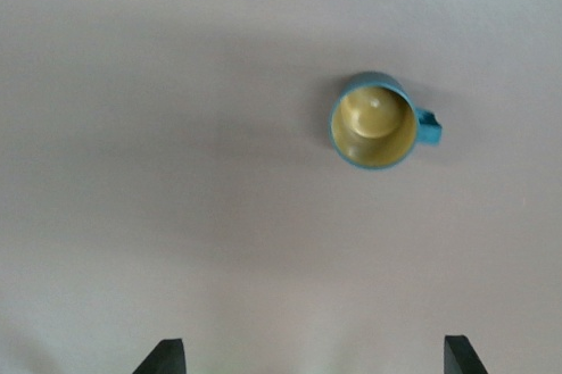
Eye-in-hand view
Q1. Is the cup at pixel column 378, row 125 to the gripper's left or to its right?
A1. The answer is right.

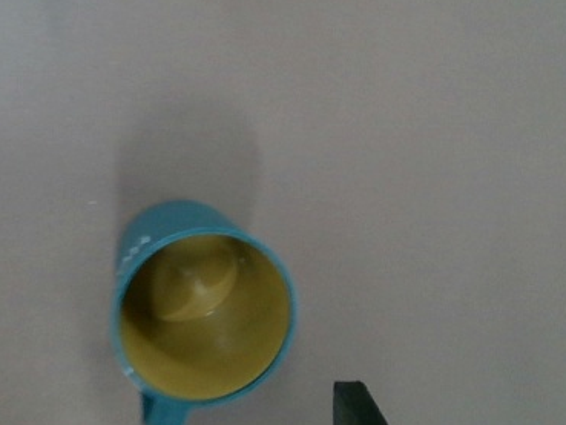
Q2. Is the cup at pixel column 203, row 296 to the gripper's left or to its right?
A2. The answer is right.

